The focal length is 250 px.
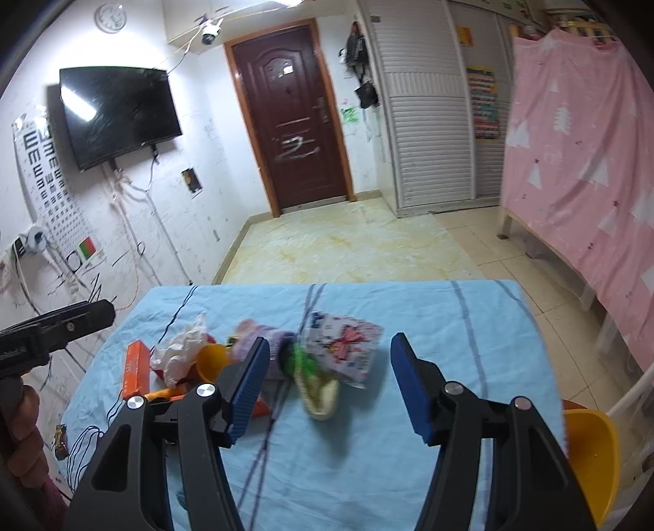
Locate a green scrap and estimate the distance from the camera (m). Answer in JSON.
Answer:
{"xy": [300, 359], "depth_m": 0.186}

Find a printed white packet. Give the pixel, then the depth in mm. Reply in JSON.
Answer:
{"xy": [347, 347], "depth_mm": 189}

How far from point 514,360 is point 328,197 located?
2606mm

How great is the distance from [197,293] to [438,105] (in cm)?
207.1

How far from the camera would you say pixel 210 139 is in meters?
1.85

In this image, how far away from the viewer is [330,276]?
1.60 metres

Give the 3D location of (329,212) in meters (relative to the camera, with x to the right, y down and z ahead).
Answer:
(0.010, -0.665, 2.447)

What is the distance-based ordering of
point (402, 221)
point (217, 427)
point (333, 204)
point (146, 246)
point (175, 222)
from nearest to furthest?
point (217, 427) < point (146, 246) < point (175, 222) < point (402, 221) < point (333, 204)

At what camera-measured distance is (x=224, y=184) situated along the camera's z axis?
6.964 feet

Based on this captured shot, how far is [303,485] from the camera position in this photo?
5.15 inches

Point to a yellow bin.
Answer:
[589,453]

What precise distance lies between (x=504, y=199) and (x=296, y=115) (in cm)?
197.6

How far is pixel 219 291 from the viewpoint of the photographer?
34.0cm

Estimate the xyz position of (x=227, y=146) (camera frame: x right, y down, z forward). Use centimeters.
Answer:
(-101.9, -134.3, 213.5)

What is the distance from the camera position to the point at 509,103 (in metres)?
1.40

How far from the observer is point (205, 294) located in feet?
1.12

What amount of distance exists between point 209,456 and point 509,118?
1.90 metres

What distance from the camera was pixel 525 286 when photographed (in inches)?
44.87

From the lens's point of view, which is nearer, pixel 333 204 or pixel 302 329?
pixel 302 329

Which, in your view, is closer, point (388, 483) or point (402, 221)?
point (388, 483)
